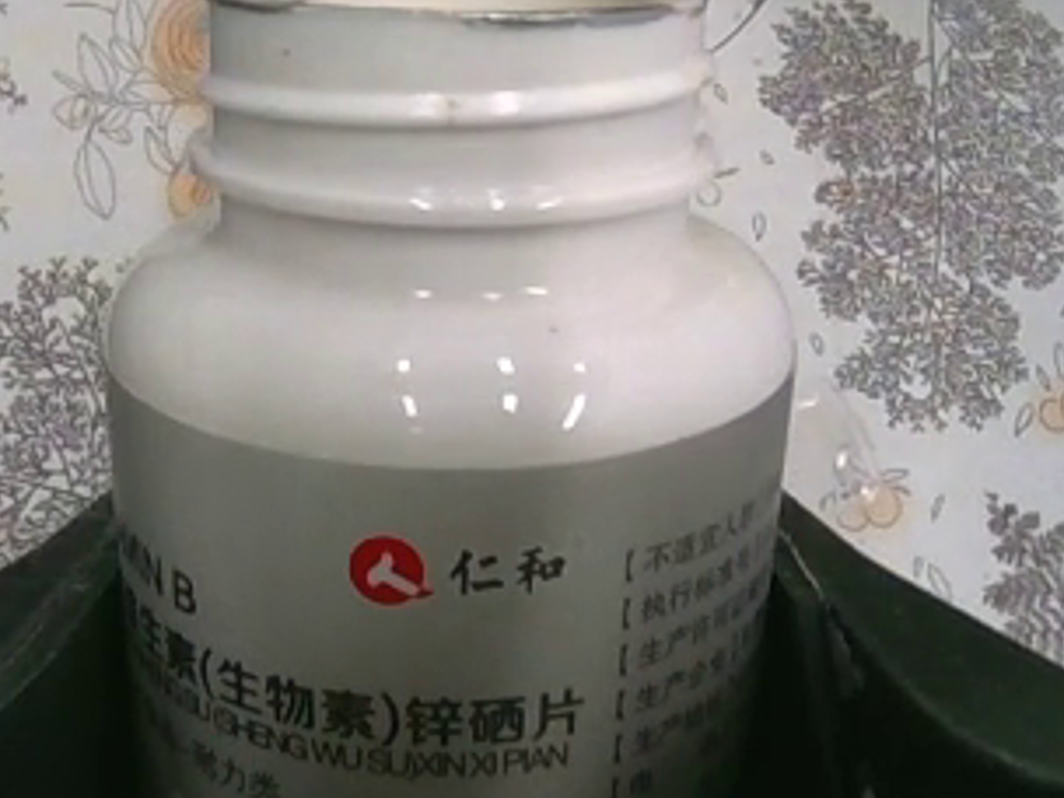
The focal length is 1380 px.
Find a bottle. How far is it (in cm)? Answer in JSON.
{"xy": [449, 418], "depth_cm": 7.9}
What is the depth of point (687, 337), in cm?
8.5
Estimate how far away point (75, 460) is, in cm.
30.1
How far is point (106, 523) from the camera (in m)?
0.117
